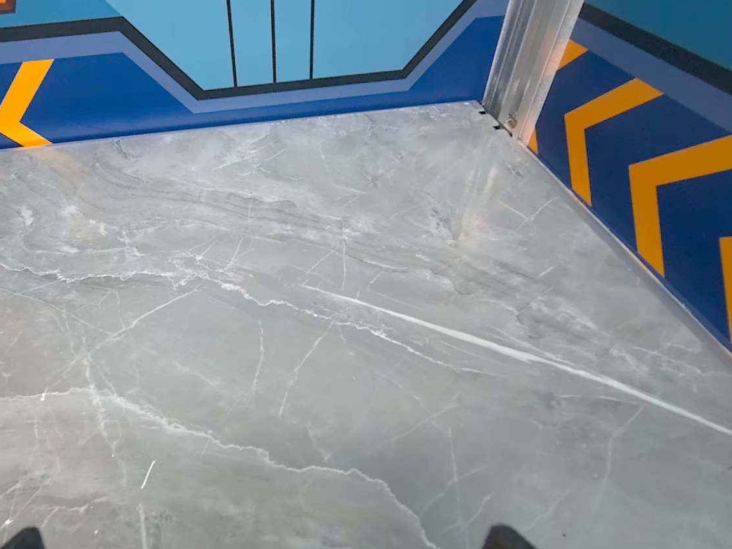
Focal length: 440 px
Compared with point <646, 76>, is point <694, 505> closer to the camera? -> Yes
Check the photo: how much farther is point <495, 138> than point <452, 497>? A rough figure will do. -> Around 21 cm
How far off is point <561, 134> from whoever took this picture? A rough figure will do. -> Around 46 cm
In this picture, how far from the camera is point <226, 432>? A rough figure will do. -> Around 19 cm
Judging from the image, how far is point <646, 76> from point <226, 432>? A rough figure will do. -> Around 37 cm
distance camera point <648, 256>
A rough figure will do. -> Around 38 cm
